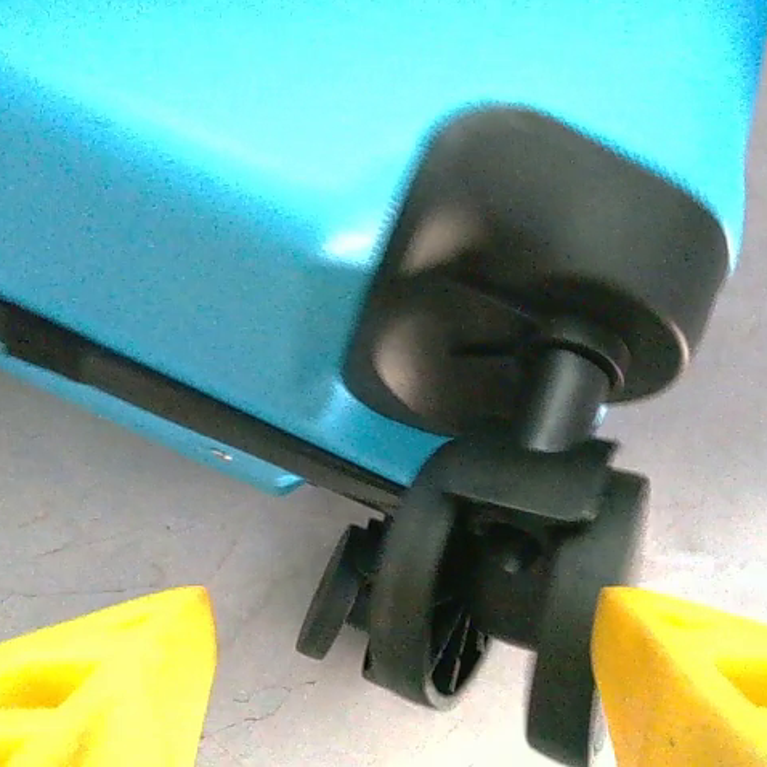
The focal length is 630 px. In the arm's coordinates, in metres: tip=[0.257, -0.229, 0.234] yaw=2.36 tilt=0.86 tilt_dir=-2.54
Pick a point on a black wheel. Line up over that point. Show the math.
Black wheel: pixel (426, 653)
Spot straight below the gripper: (370, 626)
Gap right in the picture ~ 0.012 m
Gap up in the picture ~ -0.005 m
Picture right, in the arm's axes = (cos(yaw), sin(yaw)) = (cos(2.36), sin(2.36)) = (-0.710, 0.704)
Picture up, in the arm's axes = (-sin(yaw), cos(yaw)) = (-0.704, -0.710)
Move = gap right * picture right + gap up * picture up = 0.012 * (-0.710, 0.704) + (-0.005) * (-0.704, -0.710) = (-0.005, 0.012) m
Goal = tip + move = (0.257, -0.229) + (-0.005, 0.012) = (0.252, -0.217) m
Distance to move = sqrt((-0.005)**2 + 0.012**2) = 0.013 m
Already lined up (within 0.02 m)? 0.013 < 0.02, so yes
